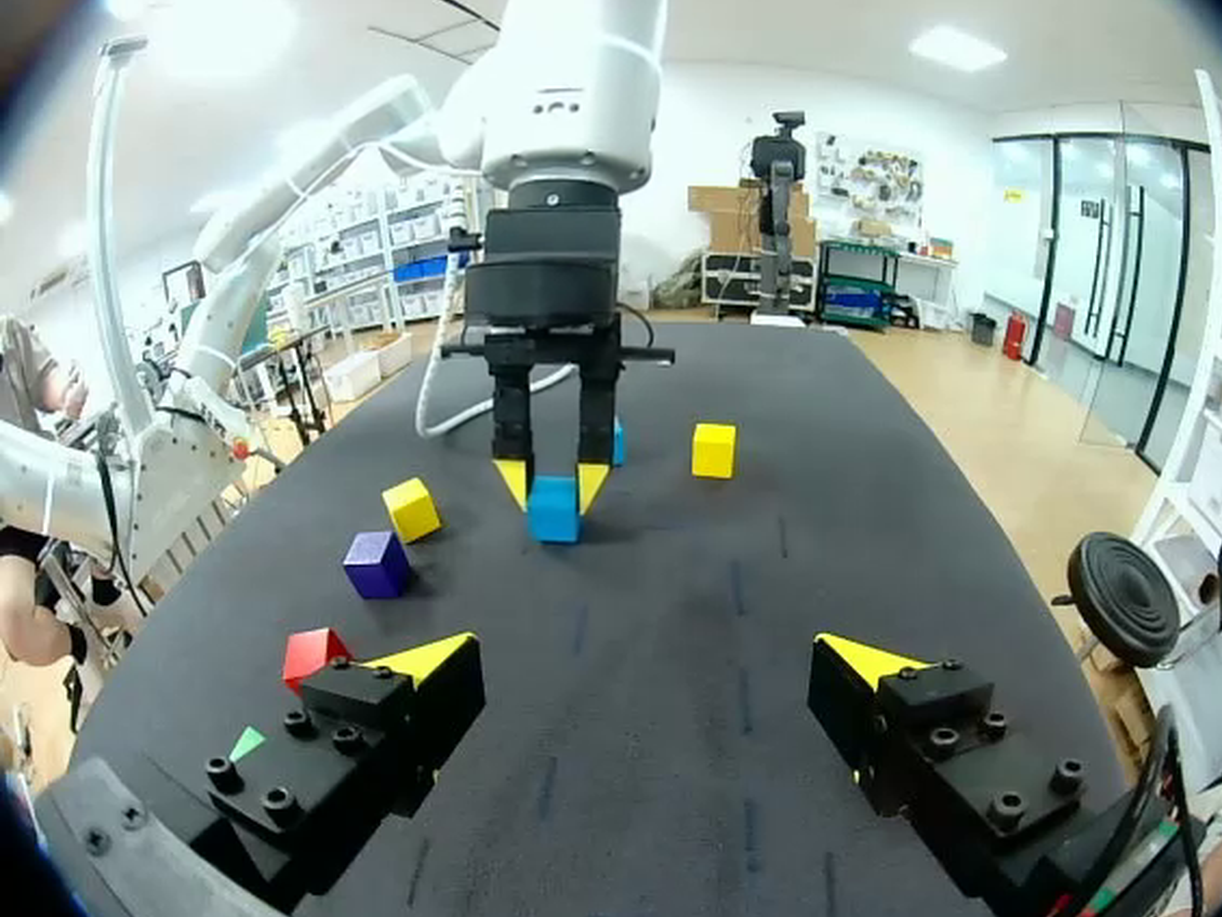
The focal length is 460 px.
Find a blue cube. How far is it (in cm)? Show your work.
Position in the image: (554, 520)
Endpoints: (553, 476), (553, 541)
Apparent span = 541 - 476 = 65 px
True span ≈ 4.1 cm
Distance = focal length · true span / apparent span = 460 · 4.1 / 65 = 29.0 cm
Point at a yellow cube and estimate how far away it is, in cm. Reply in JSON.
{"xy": [412, 507], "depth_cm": 27.7}
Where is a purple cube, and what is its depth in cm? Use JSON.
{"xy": [377, 563], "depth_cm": 22.5}
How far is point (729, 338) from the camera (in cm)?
65.4
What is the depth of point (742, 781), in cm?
15.7
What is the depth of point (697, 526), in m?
0.299
